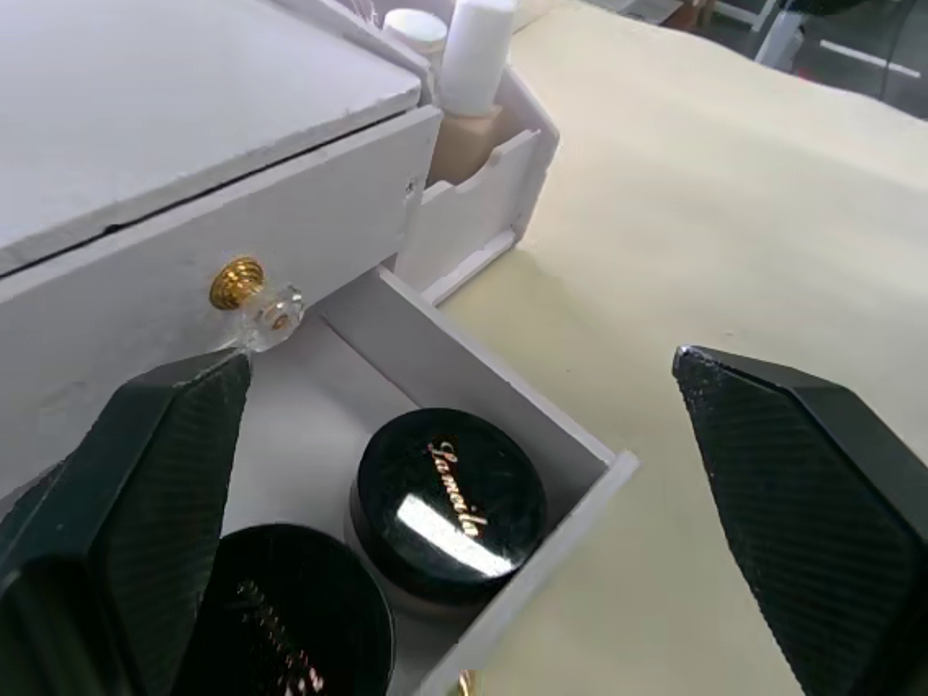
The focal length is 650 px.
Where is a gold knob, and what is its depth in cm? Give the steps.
Pixel: (246, 290)
Edges: (212, 304), (259, 264)
Size in pixels = √((259 - 212)² + (304 - 264)²) = 62 px
Real size ≈ 1.4 cm
Depth = focal length × real size / size in pixels = 650 × 1.4 / 62 = 14.7 cm
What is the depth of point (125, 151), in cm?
13.3
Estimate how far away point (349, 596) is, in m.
0.15
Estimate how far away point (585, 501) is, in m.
0.17
